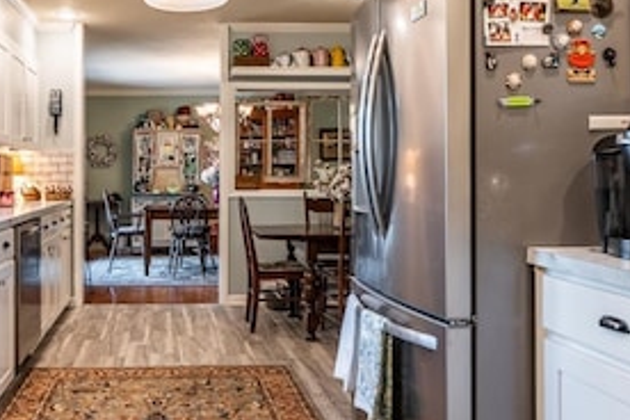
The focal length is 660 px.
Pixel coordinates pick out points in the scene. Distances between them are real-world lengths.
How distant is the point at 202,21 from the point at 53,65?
135 cm

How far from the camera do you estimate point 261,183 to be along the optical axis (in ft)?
19.7

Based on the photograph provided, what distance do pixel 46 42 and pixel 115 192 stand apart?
441 cm

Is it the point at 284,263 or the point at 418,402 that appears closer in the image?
the point at 418,402

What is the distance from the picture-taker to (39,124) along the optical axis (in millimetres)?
5257

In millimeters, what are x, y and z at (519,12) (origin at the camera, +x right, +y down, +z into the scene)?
(523, -533, 1900)

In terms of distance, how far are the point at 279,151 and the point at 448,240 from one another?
13.7 feet

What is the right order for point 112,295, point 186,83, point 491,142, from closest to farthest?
point 491,142 < point 112,295 < point 186,83

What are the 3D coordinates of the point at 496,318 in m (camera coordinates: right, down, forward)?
(0.46, 0.29, 1.94)

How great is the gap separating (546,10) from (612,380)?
3.11ft

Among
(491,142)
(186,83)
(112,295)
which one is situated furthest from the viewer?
(186,83)

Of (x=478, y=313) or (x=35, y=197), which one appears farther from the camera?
(x=35, y=197)

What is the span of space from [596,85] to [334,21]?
4.22 meters

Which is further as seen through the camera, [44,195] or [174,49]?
[174,49]

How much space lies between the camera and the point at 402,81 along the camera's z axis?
213 cm

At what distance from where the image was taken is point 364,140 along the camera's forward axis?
8.05 ft

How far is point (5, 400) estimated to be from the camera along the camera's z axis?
3.02 metres

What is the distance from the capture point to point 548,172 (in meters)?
1.95

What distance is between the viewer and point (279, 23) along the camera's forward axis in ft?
19.3

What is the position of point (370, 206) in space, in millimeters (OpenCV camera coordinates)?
(171, -16, 2379)

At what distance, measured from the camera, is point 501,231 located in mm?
1932

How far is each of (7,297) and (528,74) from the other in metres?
2.46

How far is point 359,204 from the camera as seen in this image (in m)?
2.61
